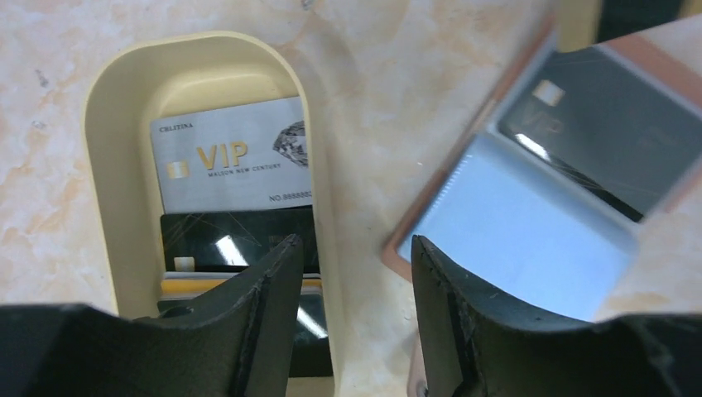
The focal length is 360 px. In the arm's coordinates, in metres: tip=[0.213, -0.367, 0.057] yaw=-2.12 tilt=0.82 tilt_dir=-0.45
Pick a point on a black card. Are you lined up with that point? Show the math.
Black card: at (215, 241)
Where the gripper would land if it went straight down: (365, 229)
Error right in the image ≈ -0.076 m
Error up in the image ≈ -0.006 m
Image right, in the arm's axes = (cos(yaw), sin(yaw)) = (cos(-2.12), sin(-2.12)) = (-0.522, -0.853)
Image up, in the arm's axes = (-sin(yaw), cos(yaw)) = (0.853, -0.522)
Move = error right × image right + error up × image up = -0.076 × (-0.522, -0.853) + (-0.006) × (0.853, -0.522) = (0.035, 0.068) m
Goal = tip + move = (0.213, -0.367) + (0.035, 0.068) = (0.248, -0.299) m
Distance to move = √(0.035² + 0.068²) = 0.076 m
Lined up (within 0.02 m)? 0.076 ≥ 0.02, so no
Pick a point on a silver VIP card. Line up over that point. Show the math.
Silver VIP card: at (230, 152)
Where the gripper would land if it went straight down: (365, 229)
Error right in the image ≈ -0.067 m
Error up in the image ≈ 0.041 m
Image right, in the arm's axes = (cos(yaw), sin(yaw)) = (cos(-2.12), sin(-2.12)) = (-0.522, -0.853)
Image up, in the arm's axes = (-sin(yaw), cos(yaw)) = (0.853, -0.522)
Move = error right × image right + error up × image up = -0.067 × (-0.522, -0.853) + 0.041 × (0.853, -0.522) = (0.070, 0.036) m
Goal = tip + move = (0.213, -0.367) + (0.070, 0.036) = (0.283, -0.331) m
Distance to move = √(0.070² + 0.036²) = 0.079 m
Lined up already (within 0.02 m)? 0.079 ≥ 0.02, so no
